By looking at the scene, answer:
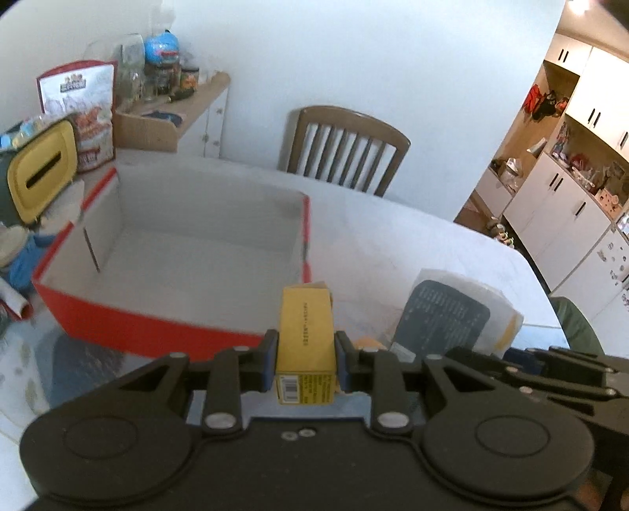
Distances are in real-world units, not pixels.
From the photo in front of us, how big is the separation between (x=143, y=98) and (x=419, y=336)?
92.7 cm

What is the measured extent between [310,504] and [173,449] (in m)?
0.029

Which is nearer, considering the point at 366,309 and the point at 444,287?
the point at 444,287

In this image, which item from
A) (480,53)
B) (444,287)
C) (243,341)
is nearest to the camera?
(444,287)

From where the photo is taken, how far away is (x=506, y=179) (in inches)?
91.36

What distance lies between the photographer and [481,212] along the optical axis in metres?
2.583

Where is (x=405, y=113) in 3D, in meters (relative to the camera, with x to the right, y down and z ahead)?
(0.409, -0.655, 1.066)

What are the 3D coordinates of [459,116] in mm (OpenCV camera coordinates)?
(672, -678, 1050)

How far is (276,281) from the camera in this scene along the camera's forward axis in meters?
0.403

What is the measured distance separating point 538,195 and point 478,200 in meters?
0.814

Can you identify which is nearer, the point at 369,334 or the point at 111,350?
the point at 111,350

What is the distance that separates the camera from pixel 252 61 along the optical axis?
0.904 metres

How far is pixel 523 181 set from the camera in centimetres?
214.7

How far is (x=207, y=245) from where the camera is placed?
41.3 centimetres

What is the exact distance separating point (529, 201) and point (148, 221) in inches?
109.58

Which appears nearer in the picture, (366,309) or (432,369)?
(432,369)

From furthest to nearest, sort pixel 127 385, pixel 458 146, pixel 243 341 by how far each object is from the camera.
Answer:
pixel 458 146 → pixel 243 341 → pixel 127 385

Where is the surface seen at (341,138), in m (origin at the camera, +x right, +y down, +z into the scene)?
(0.130, -0.515, 1.074)

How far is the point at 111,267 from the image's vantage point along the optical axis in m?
0.339

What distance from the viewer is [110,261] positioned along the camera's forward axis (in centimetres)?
34.3

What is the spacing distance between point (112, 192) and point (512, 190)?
3.014 meters

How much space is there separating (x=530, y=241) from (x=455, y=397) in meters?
2.713

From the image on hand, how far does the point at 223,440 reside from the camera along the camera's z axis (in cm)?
5.3
